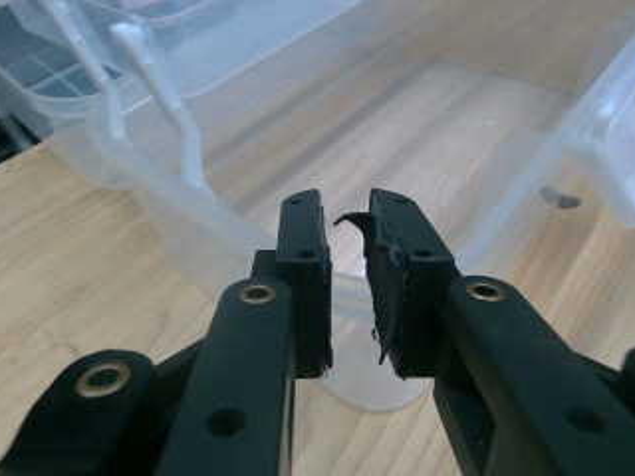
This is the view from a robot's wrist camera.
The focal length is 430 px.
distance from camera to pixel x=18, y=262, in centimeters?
28.3
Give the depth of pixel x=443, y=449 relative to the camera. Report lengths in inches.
7.2
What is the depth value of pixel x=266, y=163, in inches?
12.7
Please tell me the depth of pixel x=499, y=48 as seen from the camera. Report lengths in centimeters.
40.9
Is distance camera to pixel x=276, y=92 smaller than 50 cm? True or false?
True
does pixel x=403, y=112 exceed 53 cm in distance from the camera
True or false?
False
